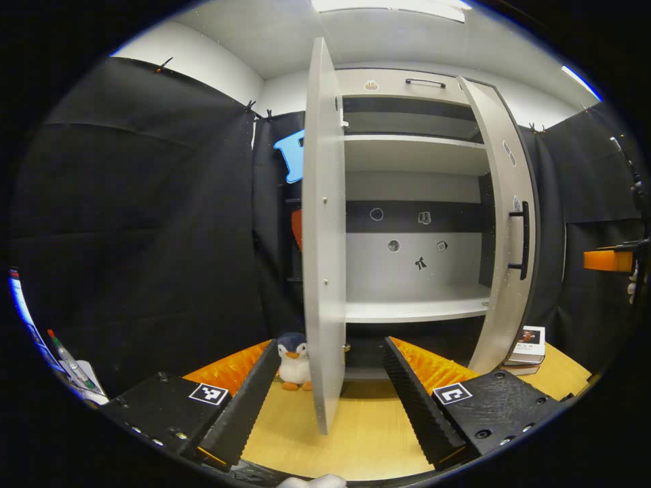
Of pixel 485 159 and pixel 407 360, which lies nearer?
pixel 407 360

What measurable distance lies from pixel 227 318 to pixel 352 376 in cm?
65.3

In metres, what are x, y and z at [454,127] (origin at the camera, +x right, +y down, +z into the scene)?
(0.403, -0.423, 0.500)

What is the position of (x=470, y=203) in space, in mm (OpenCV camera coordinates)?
(497, -161, 616)

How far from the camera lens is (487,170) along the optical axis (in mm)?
507

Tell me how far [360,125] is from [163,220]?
29.43 inches

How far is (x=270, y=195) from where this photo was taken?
3.355 feet

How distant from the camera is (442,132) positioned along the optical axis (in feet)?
1.822

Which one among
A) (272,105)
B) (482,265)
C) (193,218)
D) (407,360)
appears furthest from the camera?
(272,105)

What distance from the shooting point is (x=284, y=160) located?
1014 mm

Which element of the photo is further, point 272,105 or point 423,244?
point 272,105

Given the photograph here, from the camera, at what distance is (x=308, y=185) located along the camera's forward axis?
192mm

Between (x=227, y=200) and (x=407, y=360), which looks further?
(x=227, y=200)

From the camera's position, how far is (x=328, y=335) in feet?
0.794

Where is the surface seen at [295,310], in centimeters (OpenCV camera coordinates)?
(-16.0, 39.7, 108.1)

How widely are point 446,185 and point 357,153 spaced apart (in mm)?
351

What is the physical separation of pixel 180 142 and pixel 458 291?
1.136m

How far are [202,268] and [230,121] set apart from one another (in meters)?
0.760

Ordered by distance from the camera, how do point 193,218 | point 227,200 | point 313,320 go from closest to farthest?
point 313,320
point 193,218
point 227,200

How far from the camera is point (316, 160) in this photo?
0.623 feet

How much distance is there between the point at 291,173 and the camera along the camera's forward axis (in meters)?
1.001

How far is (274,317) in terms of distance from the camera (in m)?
1.087

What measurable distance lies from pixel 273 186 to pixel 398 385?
1056mm
